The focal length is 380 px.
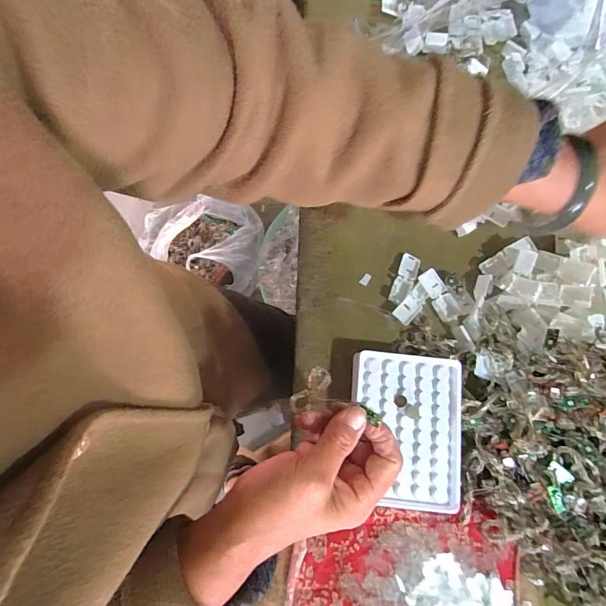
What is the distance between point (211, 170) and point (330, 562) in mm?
328

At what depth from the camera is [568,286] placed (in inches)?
14.17

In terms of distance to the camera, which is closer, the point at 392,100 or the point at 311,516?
the point at 392,100

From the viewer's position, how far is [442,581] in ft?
1.046

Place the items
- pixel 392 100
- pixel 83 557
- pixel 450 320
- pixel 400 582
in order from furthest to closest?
1. pixel 450 320
2. pixel 400 582
3. pixel 392 100
4. pixel 83 557

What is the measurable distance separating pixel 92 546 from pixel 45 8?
23.9cm

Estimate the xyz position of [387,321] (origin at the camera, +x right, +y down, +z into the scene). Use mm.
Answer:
(87, 19, 393)

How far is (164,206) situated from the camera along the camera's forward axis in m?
1.106

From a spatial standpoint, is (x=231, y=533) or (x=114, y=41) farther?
(x=231, y=533)

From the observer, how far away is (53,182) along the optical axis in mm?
152

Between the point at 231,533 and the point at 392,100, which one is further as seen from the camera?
the point at 231,533

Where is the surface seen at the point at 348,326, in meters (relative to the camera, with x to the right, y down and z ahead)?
(0.047, 0.024, 0.392)

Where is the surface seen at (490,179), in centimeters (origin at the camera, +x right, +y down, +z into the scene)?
(11.7, -7.7, 23.6)

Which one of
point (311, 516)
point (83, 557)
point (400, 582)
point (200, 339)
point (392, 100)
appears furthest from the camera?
point (200, 339)

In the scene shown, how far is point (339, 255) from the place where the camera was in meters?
0.411

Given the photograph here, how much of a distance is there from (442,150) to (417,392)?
0.212 m

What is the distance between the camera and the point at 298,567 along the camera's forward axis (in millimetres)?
320

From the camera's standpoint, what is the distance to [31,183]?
0.486 feet

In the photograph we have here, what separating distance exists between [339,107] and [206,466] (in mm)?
363

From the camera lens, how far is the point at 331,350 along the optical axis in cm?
38.6

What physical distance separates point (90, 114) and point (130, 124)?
17 mm

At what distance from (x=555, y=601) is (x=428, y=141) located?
404mm

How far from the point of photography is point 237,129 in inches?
8.17
